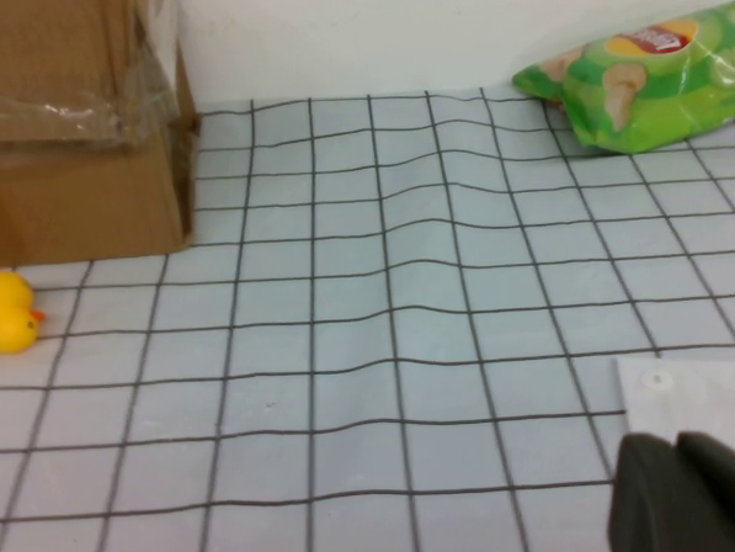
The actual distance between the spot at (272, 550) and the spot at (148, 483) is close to 77 millimetres.
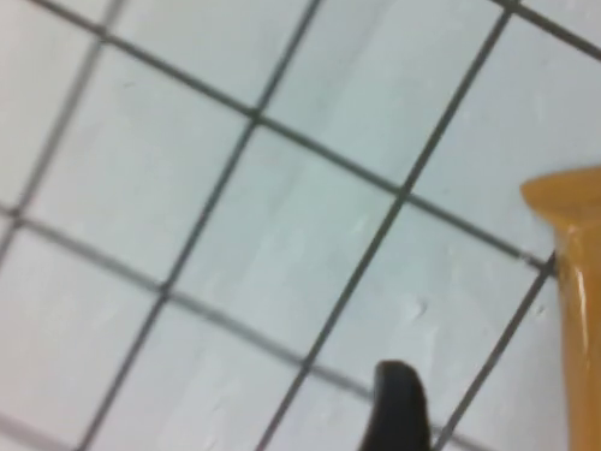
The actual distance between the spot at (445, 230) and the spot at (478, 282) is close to 15 millimetres.
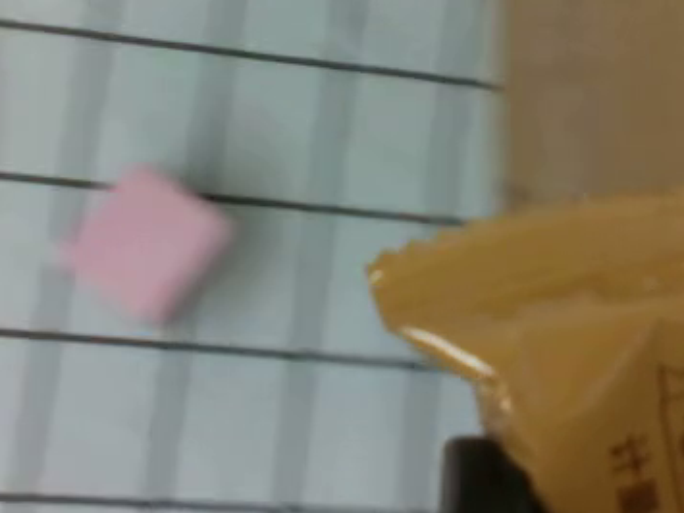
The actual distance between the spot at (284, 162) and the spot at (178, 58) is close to 47 millimetres.
